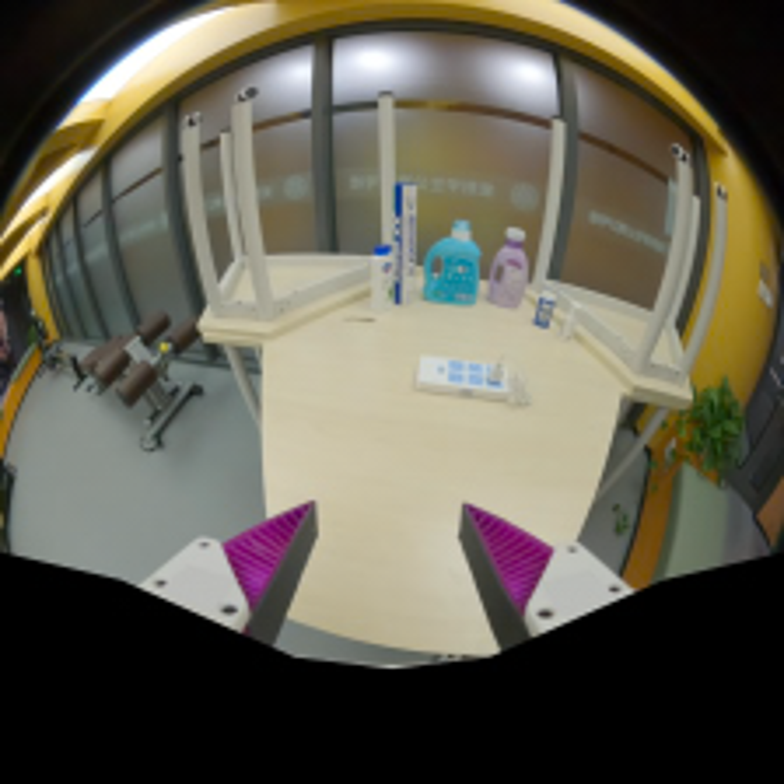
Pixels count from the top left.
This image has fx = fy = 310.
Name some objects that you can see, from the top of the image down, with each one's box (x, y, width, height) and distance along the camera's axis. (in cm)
1. blue and white box: [396, 182, 20, 122]; 71.3 cm
2. blue detergent bottle: [424, 220, 59, 84]; 92.2 cm
3. purple detergent bottle: [490, 228, 38, 80]; 89.3 cm
4. white bottle: [371, 245, 25, 67]; 82.3 cm
5. white bottle: [532, 290, 24, 39]; 84.5 cm
6. brown exercise bench: [94, 318, 109, 134]; 103.4 cm
7. white power strip: [416, 357, 95, 45]; 65.4 cm

